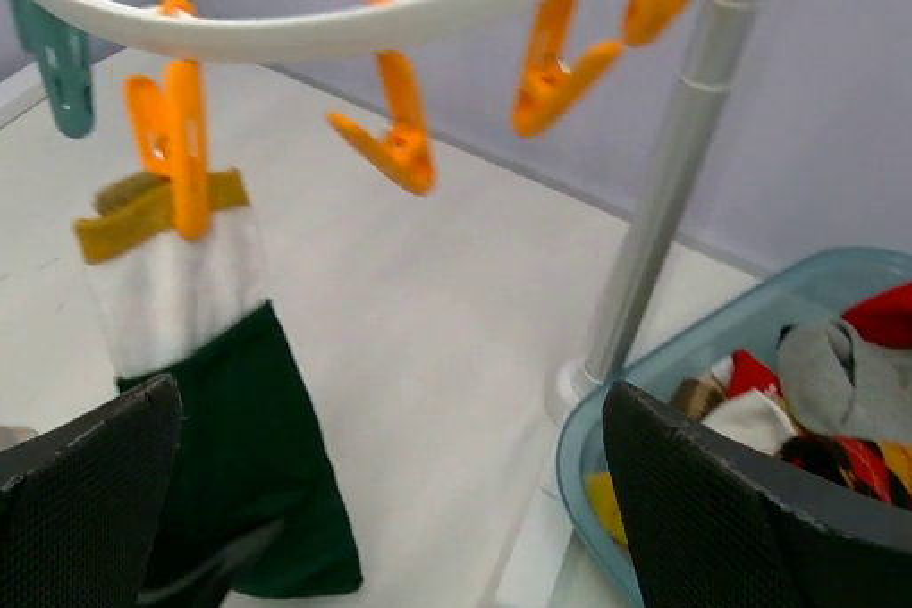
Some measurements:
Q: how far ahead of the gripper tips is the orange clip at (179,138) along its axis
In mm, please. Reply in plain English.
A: The approach depth from the fingertips to the orange clip at (179,138) is about 108 mm.
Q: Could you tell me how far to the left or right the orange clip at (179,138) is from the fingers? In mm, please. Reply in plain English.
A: For the fingers to line up with the orange clip at (179,138), the hand should shift 70 mm left.
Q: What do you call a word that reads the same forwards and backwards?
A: A palindrome
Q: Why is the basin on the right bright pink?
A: The basin isn't pink; it's a greyish blue.
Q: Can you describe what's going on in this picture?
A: A white hanging rack with plastic clips stands in front of a pale surface, and a piece of fabric hangs from one of the clips. To the right is a basin holding a mix of colourful cloth items. Two dark textured gripper fingers reach in from the bottom of the view.
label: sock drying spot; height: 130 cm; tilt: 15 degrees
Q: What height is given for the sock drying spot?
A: The height given for the sock drying spot is 130 cm.
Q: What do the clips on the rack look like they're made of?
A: Plastic
